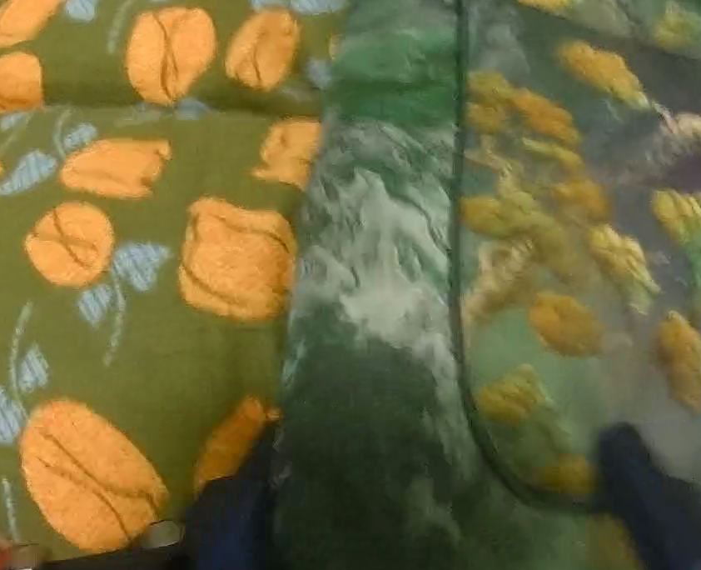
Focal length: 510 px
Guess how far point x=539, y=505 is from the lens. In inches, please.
It's 3.7 inches away.
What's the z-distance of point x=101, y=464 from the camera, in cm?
Estimated at 10.7 centimeters.
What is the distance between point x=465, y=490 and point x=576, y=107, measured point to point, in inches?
Somewhere around 4.0 inches.
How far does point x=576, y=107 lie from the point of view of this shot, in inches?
The camera is 4.9 inches from point x=576, y=107.
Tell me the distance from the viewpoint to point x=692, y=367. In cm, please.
The depth is 10.2 centimeters.
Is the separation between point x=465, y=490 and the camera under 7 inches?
yes
